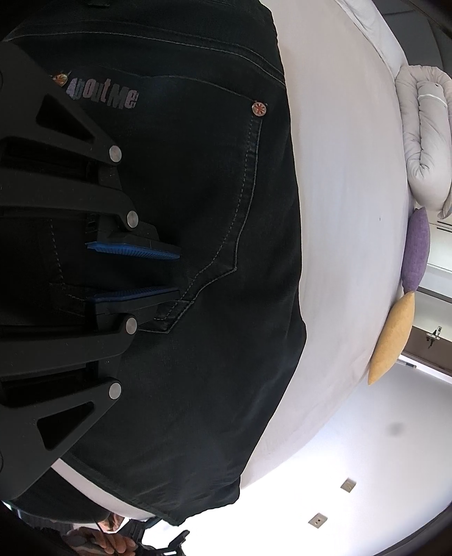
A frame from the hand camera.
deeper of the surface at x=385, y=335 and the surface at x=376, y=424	The surface at x=376, y=424.
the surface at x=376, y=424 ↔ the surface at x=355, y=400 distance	32.5 centimeters.
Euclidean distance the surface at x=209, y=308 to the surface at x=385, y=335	80.6 centimeters.
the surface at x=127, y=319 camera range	7.0 centimeters.
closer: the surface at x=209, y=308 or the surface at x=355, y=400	The surface at x=209, y=308.
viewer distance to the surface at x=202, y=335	14.2 centimeters.
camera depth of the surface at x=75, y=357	4.6 centimeters.
